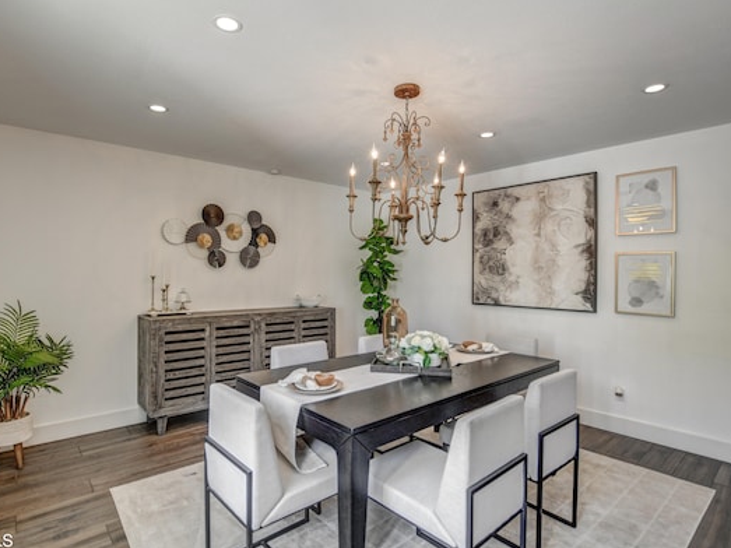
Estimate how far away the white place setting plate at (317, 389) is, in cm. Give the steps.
Endpoints: (290, 385), (343, 387)
Actual size ≈ 27.4 cm
Size in the image = √((343 − 290)² + (387 − 385)²) = 53 px
Focal length ≈ 410 px
Distance = focal length × actual size / size in the image = 410 × 27.4 / 53 = 212.0 cm
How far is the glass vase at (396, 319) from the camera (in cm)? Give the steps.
Endpoints: (393, 298), (395, 343)
Actual size ≈ 31.0 cm
Size in the image = √((395 − 393)² + (343 − 298)²) = 45 px
Distance = focal length × actual size / size in the image = 410 × 31.0 / 45 = 282.4 cm
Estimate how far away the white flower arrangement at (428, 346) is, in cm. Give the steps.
Endpoints: (399, 347), (450, 347)
Actual size ≈ 31.3 cm
Size in the image = 450 − 399 = 51 px
Distance = focal length × actual size / size in the image = 410 × 31.3 / 51 = 251.6 cm
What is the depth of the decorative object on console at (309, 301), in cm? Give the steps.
Endpoints: (294, 301), (321, 301)
Actual size ≈ 31.3 cm
Size in the image = 321 − 294 = 27 px
Distance = focal length × actual size / size in the image = 410 × 31.3 / 27 = 475.3 cm
